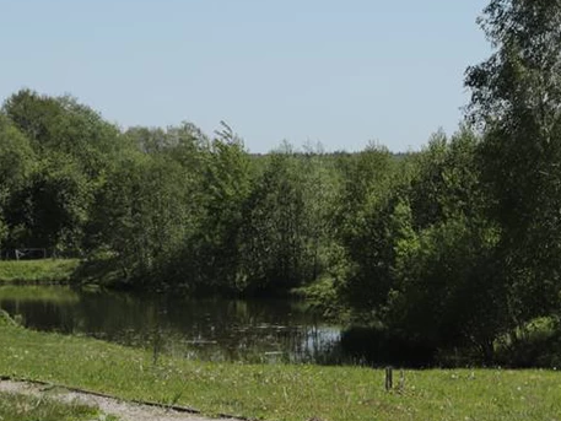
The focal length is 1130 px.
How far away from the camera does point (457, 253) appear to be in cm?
5123

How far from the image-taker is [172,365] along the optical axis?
99.9 ft

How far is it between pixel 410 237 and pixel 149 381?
34.5 metres

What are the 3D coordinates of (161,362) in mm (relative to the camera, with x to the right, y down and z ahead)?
(-3297, 4229, 31077)

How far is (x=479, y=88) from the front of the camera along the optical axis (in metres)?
48.3

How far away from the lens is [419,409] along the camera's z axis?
72.9 feet

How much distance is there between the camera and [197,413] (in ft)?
70.6

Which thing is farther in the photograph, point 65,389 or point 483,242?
point 483,242

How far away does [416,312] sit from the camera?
52.9 metres

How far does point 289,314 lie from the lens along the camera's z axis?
247 feet

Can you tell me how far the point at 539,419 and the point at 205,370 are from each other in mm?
10835

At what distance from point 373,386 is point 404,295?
28.2 m

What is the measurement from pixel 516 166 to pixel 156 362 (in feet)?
68.6

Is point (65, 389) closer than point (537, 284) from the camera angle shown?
Yes

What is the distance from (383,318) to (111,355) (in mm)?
27484

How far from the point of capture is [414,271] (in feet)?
175

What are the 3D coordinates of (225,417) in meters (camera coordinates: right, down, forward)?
(-1.03, 3.90, 21.09)

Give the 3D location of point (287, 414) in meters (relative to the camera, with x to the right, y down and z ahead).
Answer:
(0.14, 3.89, 21.50)

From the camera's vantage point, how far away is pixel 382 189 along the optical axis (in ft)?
259

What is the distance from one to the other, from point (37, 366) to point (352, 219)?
160 feet
